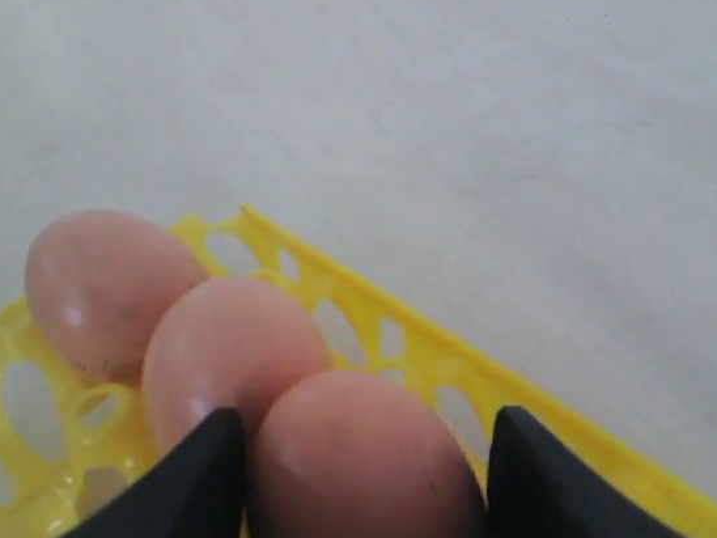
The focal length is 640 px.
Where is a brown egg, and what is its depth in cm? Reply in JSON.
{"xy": [367, 511], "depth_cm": 9.6}
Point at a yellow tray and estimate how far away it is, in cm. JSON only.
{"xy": [436, 365], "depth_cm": 20.0}
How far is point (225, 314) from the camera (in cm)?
13.0
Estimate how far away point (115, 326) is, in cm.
15.4
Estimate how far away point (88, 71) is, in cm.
38.5
